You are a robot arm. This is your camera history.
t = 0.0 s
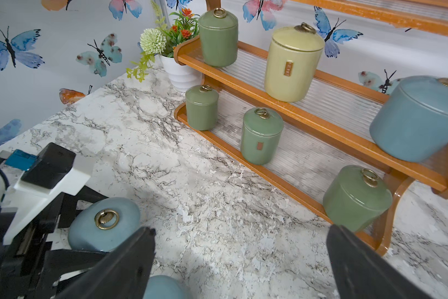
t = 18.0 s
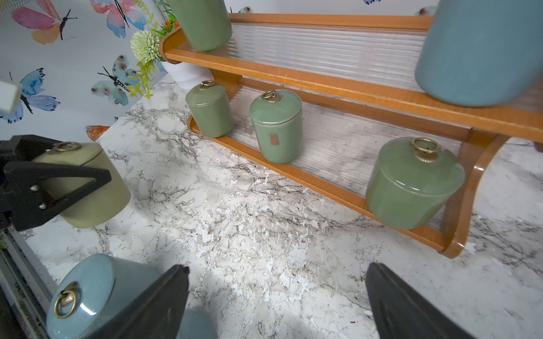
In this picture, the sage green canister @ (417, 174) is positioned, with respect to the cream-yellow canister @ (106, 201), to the right.
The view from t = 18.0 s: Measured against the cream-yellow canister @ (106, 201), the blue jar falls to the right in the image.
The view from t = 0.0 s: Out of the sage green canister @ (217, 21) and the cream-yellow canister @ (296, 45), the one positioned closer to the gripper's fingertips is the cream-yellow canister.
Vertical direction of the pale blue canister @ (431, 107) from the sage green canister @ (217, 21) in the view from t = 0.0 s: down
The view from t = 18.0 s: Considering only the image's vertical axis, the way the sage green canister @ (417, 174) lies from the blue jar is down.
